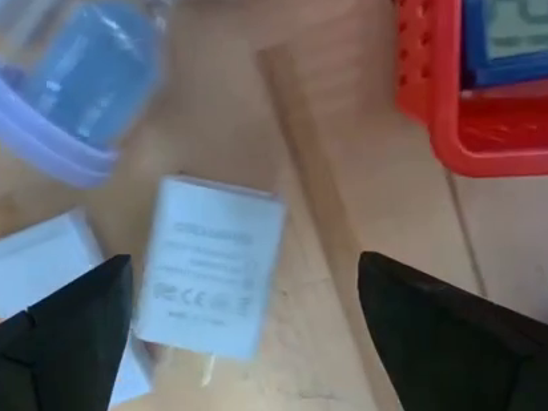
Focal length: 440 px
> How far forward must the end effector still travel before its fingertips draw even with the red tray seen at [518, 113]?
About 1.4 centimeters, forward only.
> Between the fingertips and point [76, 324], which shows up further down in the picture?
Point [76, 324] is further down in the picture.
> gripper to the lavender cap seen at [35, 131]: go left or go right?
Confirmed: left.
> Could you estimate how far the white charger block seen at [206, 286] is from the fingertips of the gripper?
It's 1.8 centimeters.
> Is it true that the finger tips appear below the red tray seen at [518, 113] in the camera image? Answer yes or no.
Yes.
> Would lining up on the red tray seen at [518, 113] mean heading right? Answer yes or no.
yes
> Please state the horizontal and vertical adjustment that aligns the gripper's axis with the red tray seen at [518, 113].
Go 6.7 centimeters to the right and 3.8 centimeters up.
